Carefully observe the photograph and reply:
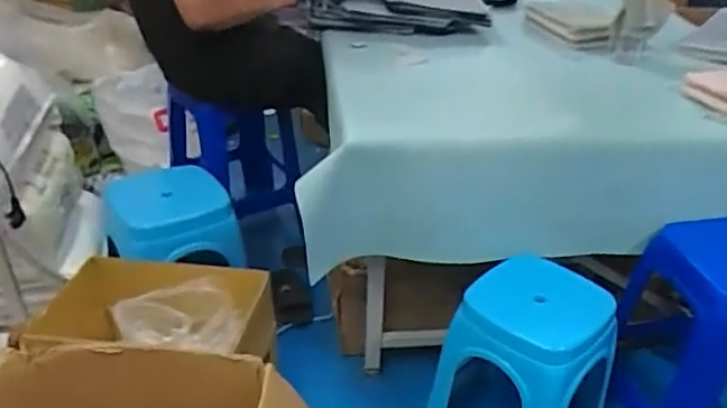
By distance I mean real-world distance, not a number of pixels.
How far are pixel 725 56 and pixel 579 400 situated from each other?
3.354 feet

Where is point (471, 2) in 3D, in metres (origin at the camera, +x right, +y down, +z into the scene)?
(0.328, -0.598, 2.046)

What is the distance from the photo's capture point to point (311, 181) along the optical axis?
1.328m

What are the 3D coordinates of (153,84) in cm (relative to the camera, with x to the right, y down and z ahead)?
(-74.2, -41.4, 245.2)

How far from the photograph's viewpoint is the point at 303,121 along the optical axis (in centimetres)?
296.8

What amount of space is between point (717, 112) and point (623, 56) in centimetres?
42.1

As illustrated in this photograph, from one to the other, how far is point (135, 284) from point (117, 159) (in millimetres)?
1285

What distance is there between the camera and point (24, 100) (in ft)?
5.322

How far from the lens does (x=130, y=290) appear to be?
4.601 ft

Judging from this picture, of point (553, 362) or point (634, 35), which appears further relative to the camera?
point (634, 35)

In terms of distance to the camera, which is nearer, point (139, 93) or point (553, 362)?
point (553, 362)

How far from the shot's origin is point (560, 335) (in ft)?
4.113

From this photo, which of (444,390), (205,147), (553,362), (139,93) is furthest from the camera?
(139,93)

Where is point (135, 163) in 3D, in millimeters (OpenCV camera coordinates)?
(-858, -145, 2580)

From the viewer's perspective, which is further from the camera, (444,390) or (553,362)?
(444,390)

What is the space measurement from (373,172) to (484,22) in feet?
3.009

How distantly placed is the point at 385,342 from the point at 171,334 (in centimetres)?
63.3

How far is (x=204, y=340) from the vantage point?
1293mm

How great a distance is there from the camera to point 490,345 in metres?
1.313

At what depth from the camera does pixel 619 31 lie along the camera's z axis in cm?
172.9

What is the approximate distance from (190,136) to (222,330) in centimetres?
129.6

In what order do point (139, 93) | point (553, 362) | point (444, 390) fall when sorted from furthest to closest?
point (139, 93), point (444, 390), point (553, 362)

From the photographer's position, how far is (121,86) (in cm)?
256.5
